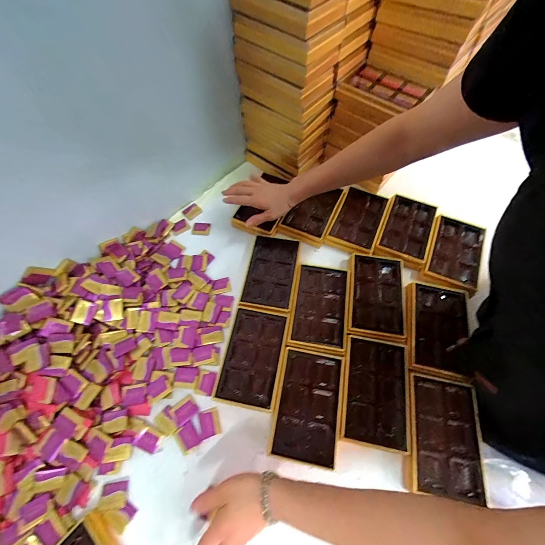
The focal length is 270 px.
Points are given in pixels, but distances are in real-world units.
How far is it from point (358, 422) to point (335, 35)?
2.132 ft

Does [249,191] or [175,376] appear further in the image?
[249,191]

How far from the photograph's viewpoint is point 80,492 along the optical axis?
403 millimetres

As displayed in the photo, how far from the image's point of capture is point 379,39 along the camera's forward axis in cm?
52.8

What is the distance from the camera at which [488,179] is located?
1.851 feet

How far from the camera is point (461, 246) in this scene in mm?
576

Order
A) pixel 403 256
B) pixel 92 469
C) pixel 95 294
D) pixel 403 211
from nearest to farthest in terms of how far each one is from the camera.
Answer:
1. pixel 92 469
2. pixel 95 294
3. pixel 403 256
4. pixel 403 211

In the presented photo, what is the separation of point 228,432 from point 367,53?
792mm

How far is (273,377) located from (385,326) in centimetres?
22.5

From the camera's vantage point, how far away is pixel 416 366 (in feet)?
1.503

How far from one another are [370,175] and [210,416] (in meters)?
0.491

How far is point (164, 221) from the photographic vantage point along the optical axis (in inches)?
24.27

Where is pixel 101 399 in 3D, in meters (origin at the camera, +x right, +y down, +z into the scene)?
(-0.293, 0.217, 0.457)

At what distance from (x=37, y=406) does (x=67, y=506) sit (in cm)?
15.5

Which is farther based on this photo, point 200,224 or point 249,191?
point 200,224

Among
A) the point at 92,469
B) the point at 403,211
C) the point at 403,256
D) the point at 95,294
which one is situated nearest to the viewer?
the point at 92,469

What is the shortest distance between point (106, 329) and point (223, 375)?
0.235 metres

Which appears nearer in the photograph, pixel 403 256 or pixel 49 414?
pixel 49 414

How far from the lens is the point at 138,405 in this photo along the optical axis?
45.7cm

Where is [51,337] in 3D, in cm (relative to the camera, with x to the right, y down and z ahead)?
(-37.4, 11.0, 45.2)

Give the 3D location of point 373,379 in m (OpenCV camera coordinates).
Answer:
(0.172, 0.182, 0.456)

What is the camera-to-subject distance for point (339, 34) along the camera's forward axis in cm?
46.6

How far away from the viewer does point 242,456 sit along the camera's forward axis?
0.426m
